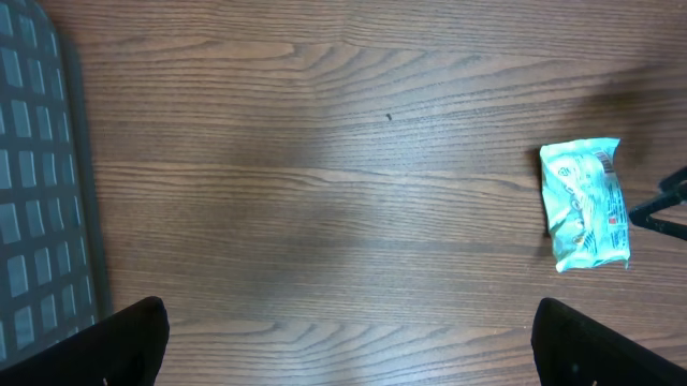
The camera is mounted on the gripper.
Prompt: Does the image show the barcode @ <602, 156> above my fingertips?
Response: Yes

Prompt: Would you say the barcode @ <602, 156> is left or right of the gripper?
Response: Right

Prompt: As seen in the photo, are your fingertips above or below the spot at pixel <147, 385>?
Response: Above

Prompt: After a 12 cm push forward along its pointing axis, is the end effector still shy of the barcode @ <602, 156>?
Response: Yes

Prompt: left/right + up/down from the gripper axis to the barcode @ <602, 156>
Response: Right by 24.6 cm and down by 4.0 cm

